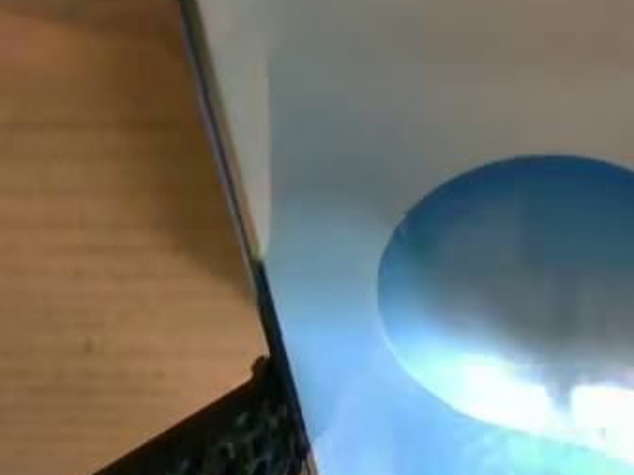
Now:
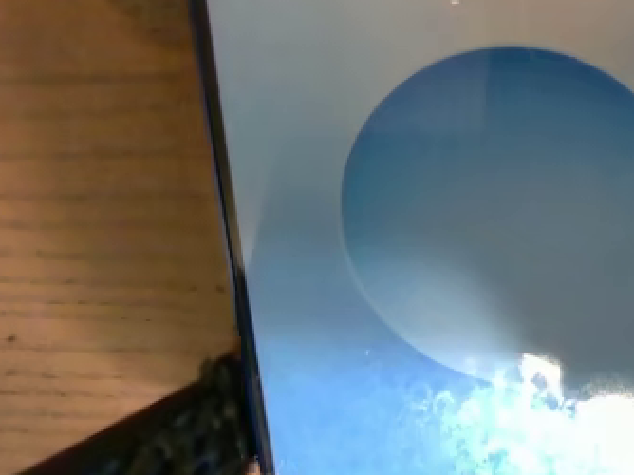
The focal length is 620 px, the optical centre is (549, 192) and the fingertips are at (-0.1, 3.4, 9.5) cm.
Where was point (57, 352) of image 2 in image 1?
[130, 357]
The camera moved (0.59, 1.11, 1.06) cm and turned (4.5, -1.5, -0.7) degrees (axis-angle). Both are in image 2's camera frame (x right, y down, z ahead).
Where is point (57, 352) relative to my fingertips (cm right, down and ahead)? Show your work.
In image 1: (130, 357)
Lens distortion: small
Corrected for the turn = (130, 357) rotated by (-4.5, 1.5, 0.7) degrees = (141, 402)
Parallax in x = 141 - 57 = 84 px
Pixels from centre = 141 - 549 = -408 px
Depth = (focal length * move right - pixels from centre * move ahead) / parallax = (620 * 0.59 - (-408) * 1.06) / 84 = (365.8 - (-432.48)) / 84 = 798.28 / 84 = 9.5 cm
Right of the camera ≈ -7.7 cm
Down from the camera ≈ 2.5 cm
From the fingertips = (right, down, depth) - fingertips = (-7.7, 2.5, 9.5) - (-0.1, 3.4, 9.5) = (-7.6, -0.9, 0.0) cm
Is that point where the fingertips would close? no
